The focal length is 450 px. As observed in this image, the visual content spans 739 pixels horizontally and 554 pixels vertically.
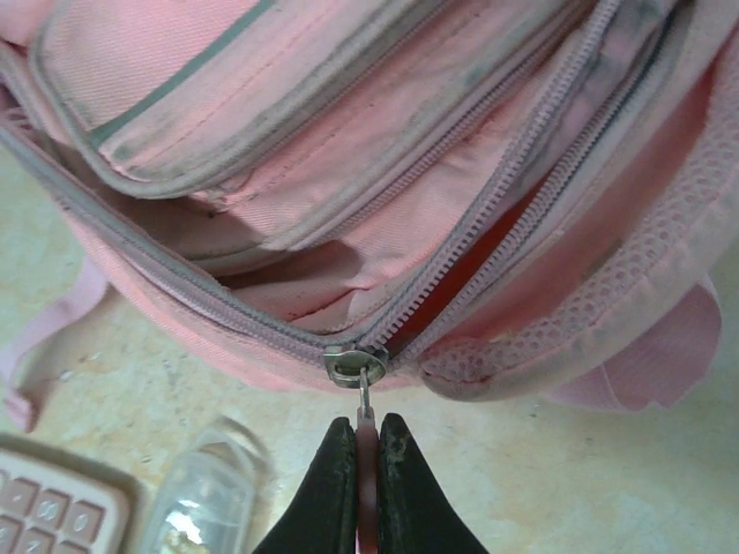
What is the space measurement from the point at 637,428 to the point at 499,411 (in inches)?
1.89

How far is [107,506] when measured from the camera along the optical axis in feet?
0.684

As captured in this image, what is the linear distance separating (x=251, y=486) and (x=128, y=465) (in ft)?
0.225

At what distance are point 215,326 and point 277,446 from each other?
80 mm

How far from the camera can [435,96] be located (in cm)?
14.9

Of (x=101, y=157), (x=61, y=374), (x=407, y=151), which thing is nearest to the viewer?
(x=407, y=151)

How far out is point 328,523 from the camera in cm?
5.8

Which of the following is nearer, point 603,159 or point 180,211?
point 603,159

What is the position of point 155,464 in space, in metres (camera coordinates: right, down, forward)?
(-0.103, 0.090, 0.213)

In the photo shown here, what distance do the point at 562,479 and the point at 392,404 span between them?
0.225 ft

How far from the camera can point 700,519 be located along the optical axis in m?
0.148

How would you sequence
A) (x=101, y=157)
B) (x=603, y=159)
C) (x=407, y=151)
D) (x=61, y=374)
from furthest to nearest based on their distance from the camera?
(x=61, y=374)
(x=101, y=157)
(x=407, y=151)
(x=603, y=159)

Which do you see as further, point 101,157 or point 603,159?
point 101,157

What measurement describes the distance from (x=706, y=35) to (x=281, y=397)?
19.4 centimetres

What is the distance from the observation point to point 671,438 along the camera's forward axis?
0.156 meters

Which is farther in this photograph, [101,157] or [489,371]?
[101,157]

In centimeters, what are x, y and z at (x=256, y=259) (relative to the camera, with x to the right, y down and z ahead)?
(-4.4, -0.7, 17.5)

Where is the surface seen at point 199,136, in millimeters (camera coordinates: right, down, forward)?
(-66, -54, 173)

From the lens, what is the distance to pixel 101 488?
0.213m

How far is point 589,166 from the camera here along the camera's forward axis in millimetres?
119

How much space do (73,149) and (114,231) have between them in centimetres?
6.0

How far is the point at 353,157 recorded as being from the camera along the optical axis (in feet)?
0.527

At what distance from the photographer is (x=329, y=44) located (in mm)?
150
